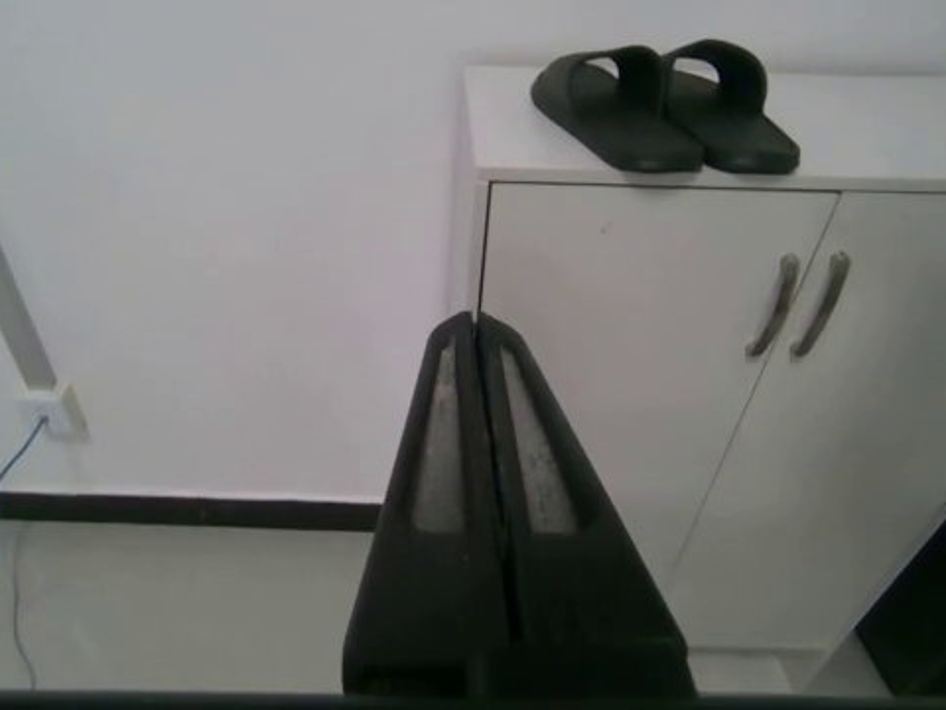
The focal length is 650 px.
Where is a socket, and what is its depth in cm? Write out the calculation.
Position in the image: (44, 403)
Edges: (26, 420), (80, 408)
Size in pixels = √((80 - 26)² + (420 - 408)²) = 55 px
Physical size ≈ 6.5 cm
Distance = focal length × physical size / size in pixels = 650 × 6.5 / 55 = 76.8 cm
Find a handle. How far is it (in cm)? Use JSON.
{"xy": [838, 267], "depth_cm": 39.9}
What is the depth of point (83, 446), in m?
0.82
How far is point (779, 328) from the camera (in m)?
0.42
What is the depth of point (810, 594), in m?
0.64
